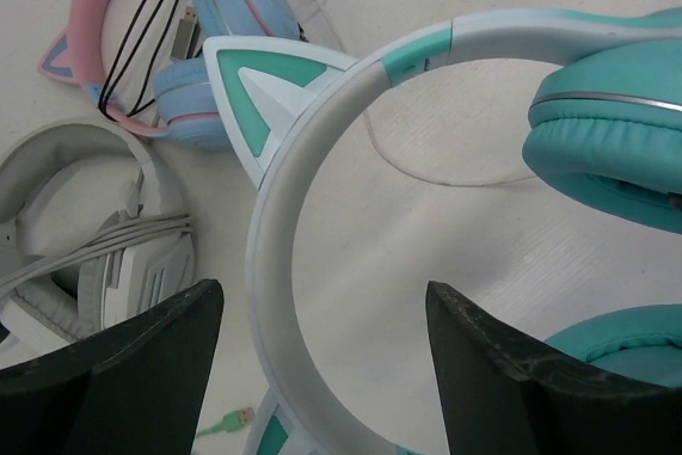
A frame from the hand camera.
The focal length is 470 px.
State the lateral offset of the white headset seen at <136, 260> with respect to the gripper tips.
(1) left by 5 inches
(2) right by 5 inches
1
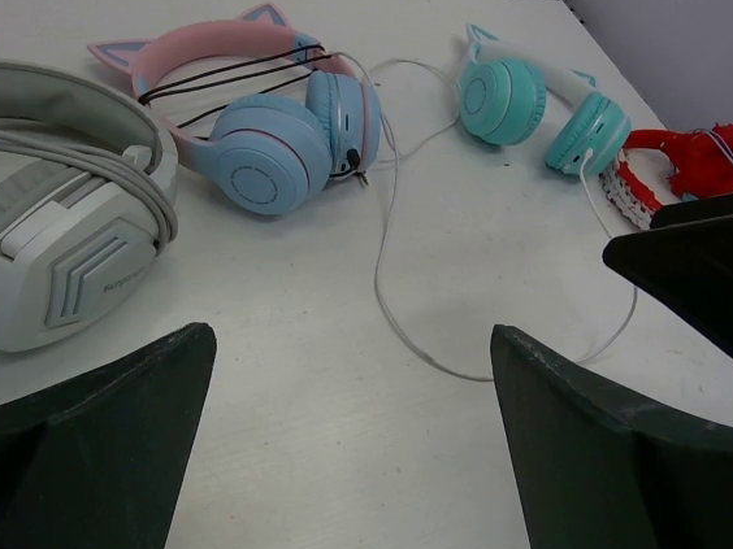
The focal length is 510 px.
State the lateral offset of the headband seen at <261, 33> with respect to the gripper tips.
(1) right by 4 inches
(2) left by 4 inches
2
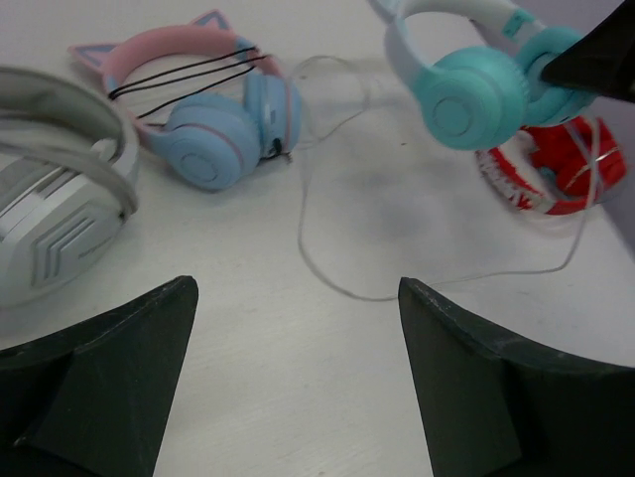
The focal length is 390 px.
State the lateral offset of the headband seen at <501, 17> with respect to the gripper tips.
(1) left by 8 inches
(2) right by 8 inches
2
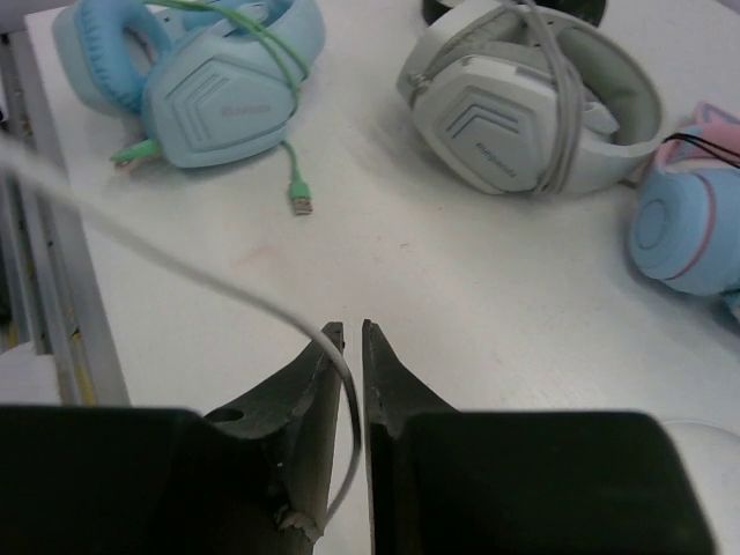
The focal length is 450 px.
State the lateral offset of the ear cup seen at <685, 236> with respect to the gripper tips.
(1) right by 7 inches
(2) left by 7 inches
1
